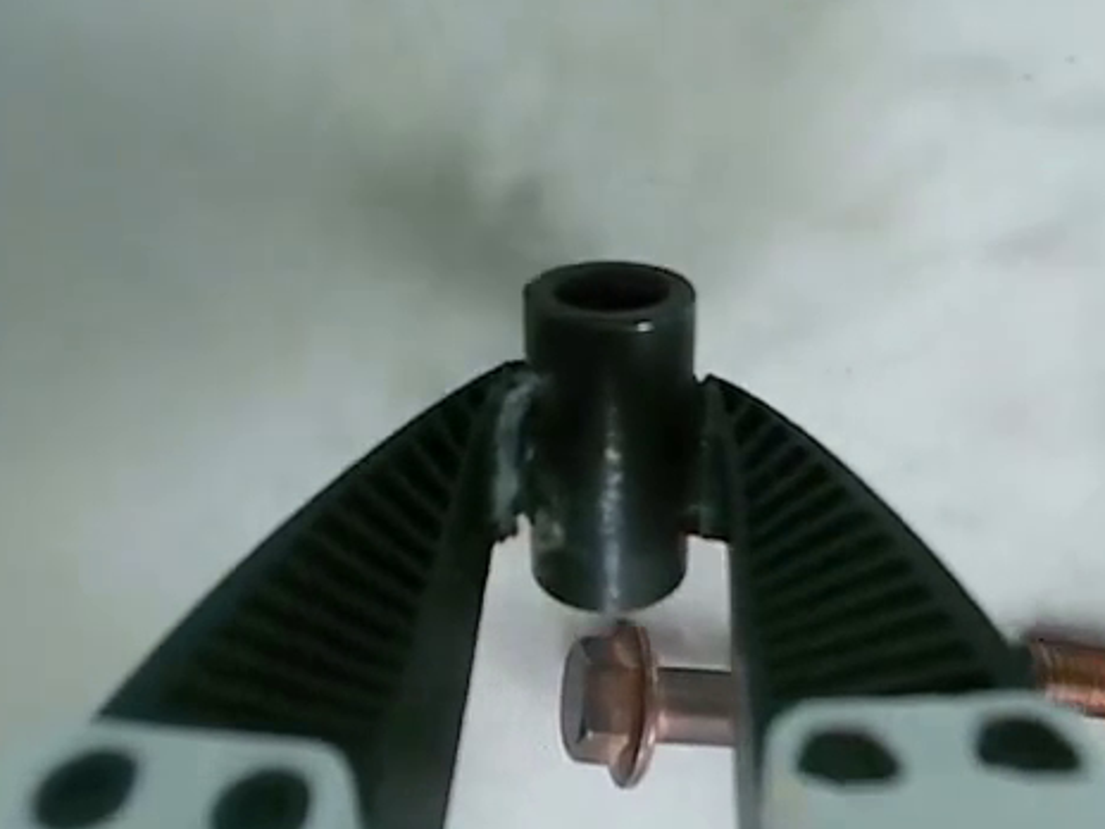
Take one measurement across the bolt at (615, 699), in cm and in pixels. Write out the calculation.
True size: about 2.3 cm
Opposite edges: (564, 673), (704, 745)
Size in the image = sqrt((704 - 564)^2 + (745 - 673)^2) = 157 px
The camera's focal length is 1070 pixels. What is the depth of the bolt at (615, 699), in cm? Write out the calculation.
Depth = focal length * true size / size in the image = 1070 * 2.3 / 157 = 15.7 cm
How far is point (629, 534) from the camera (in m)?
0.126
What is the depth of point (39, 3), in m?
0.138
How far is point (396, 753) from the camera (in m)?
0.087
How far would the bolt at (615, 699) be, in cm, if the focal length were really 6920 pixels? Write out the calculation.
Depth = focal length * true size / size in the image = 6920 * 2.3 / 157 = 101.4 cm
